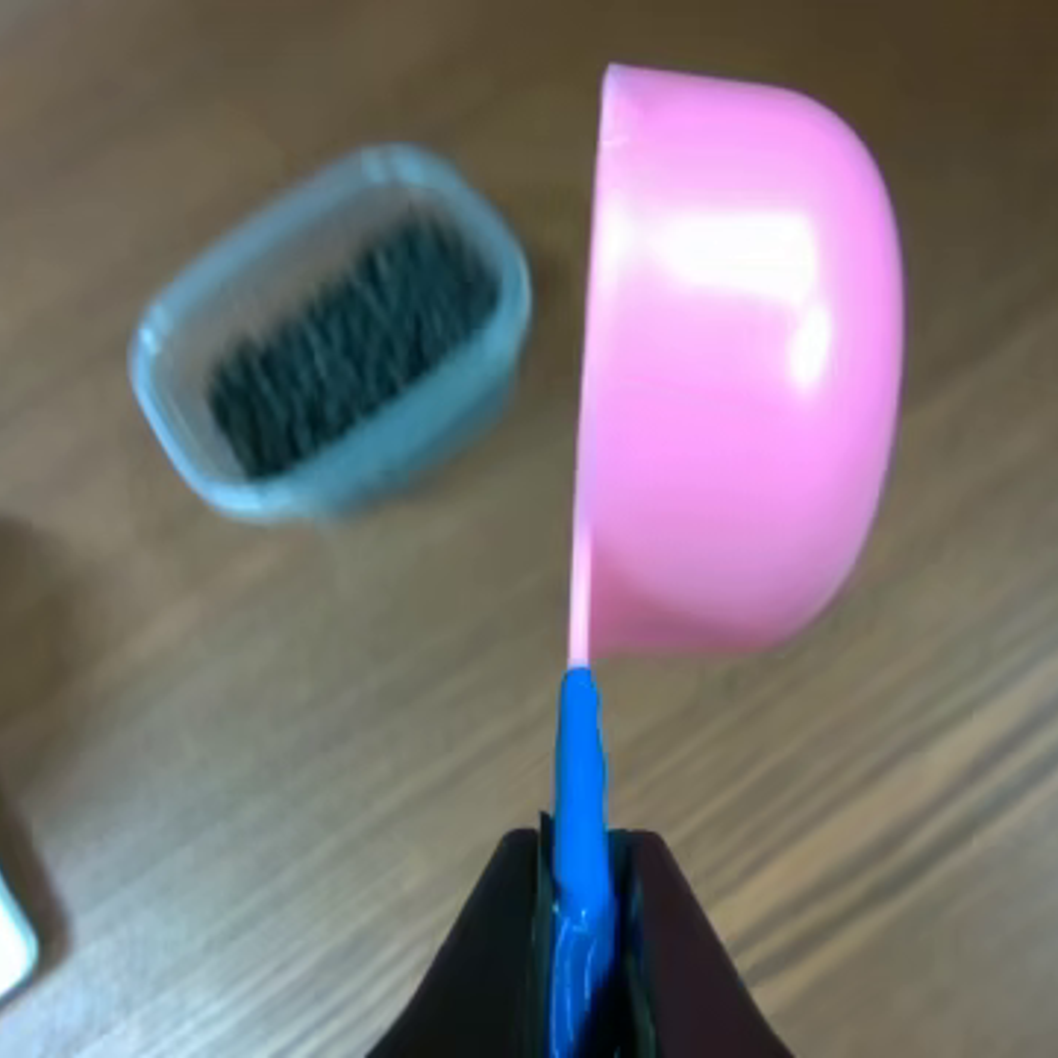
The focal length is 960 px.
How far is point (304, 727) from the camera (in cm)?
41.0
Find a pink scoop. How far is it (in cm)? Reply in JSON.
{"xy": [745, 324], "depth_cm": 9.3}
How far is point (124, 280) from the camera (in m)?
0.495
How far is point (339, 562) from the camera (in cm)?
43.0
